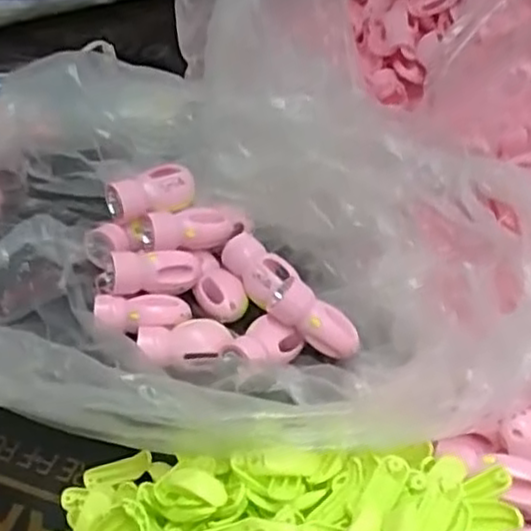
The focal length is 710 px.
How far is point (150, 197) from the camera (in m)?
0.510
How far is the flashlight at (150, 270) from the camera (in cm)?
50.1
